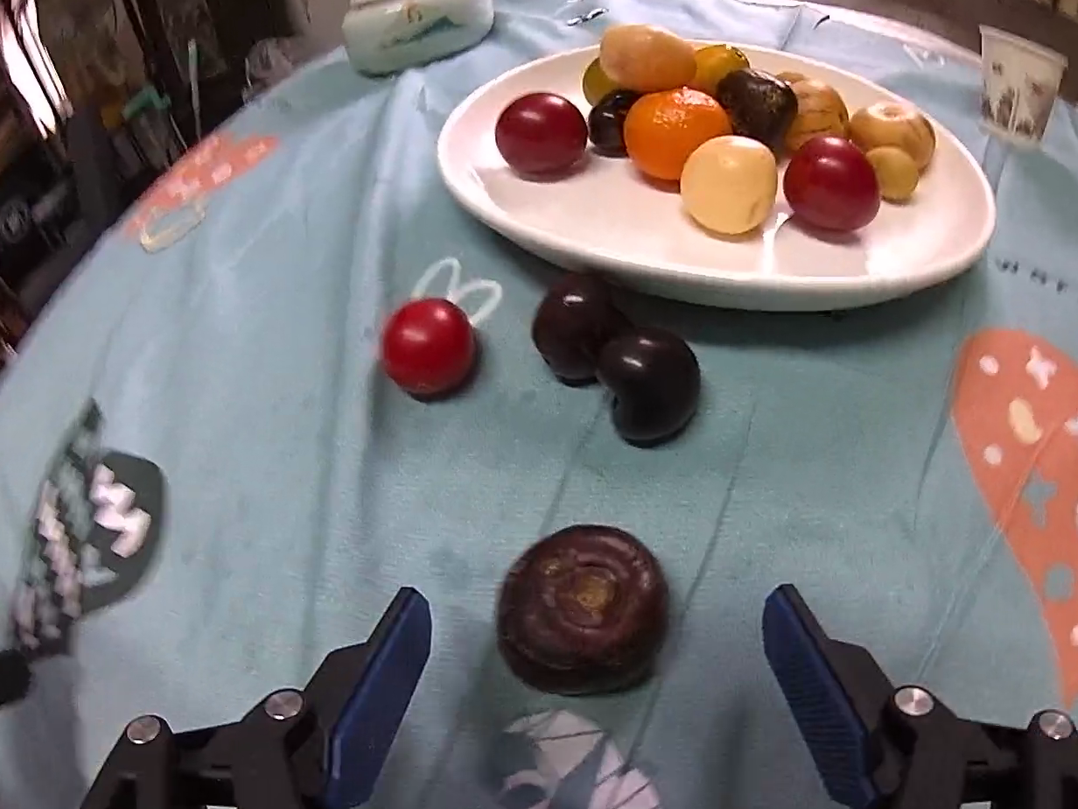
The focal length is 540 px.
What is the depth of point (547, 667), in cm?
11.4
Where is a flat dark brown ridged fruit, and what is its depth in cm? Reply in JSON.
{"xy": [581, 621], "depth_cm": 11.6}
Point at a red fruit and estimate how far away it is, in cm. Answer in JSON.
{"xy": [429, 346], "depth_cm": 15.9}
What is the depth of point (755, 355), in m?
0.167
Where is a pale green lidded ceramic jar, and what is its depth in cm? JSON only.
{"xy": [420, 14], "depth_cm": 30.0}
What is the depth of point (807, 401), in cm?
15.7
